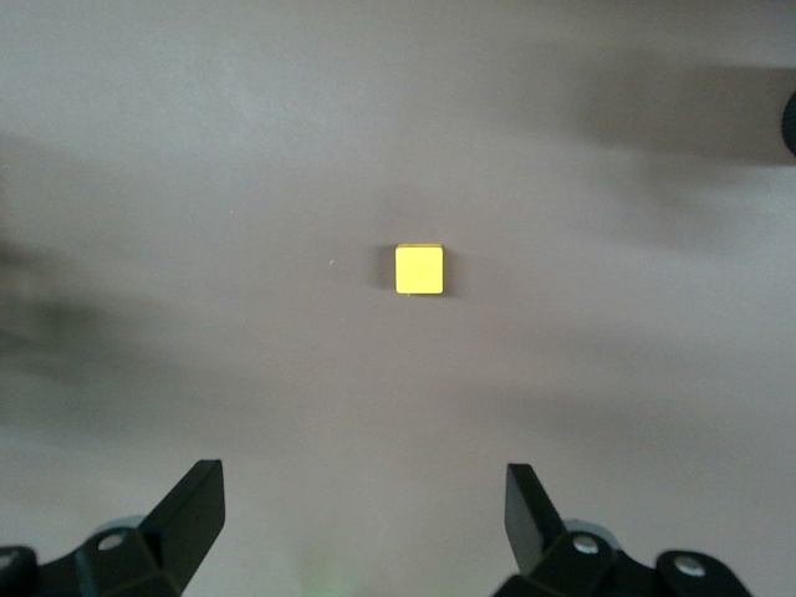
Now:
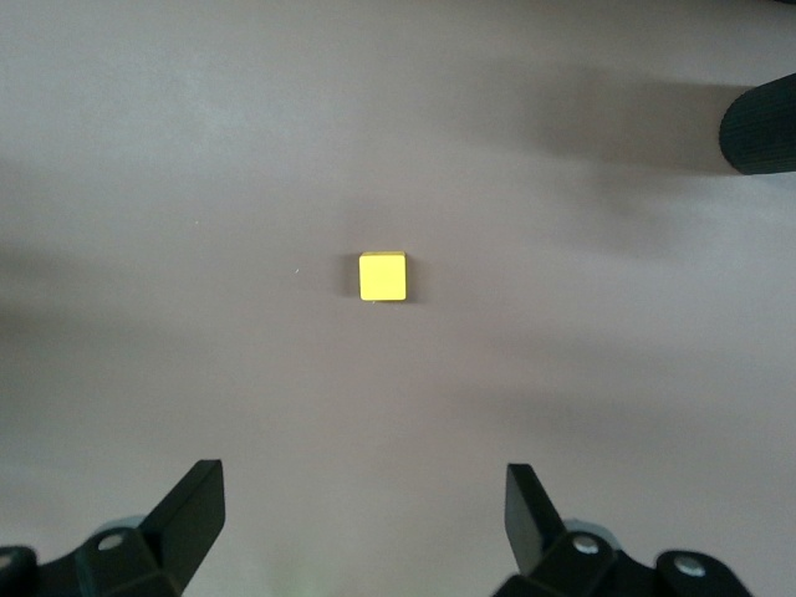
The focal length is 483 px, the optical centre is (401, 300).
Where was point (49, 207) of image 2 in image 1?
[87, 195]
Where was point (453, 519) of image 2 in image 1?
[485, 517]
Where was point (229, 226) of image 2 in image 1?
[264, 216]
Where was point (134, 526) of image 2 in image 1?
on the gripper
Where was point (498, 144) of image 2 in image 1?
[541, 133]
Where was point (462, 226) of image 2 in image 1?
[501, 218]
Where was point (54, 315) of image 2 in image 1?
[91, 302]
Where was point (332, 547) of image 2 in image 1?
[362, 541]
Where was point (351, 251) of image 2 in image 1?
[387, 243]
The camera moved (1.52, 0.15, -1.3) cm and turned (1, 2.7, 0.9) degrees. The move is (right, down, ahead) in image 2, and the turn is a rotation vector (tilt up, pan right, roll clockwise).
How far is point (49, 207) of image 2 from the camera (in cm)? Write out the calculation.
Match in image 1: (87, 195)
Lens distortion: small
Without the rotation = (87, 195) rotated by (-1, -2.7, -0.9) degrees = (53, 206)
Shift in x = 53 - 49 = 4 px, too small to triangulate
Depth ~ 56.4 cm
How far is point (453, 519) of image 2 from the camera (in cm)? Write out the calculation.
Match in image 1: (485, 517)
Lens distortion: small
Without the rotation = (485, 517) rotated by (-1, -2.7, -0.9) degrees = (466, 524)
Shift in x = 466 - 453 = 13 px
Pixels from centre = 466 - 401 = 65 px
Depth = (focal length * move right - pixels from centre * move ahead) / shift = (483 * 1.52 - 65 * (-1.3)) / 13 = (734.16 - (-84.5)) / 13 = 818.66 / 13 = 63.0 cm
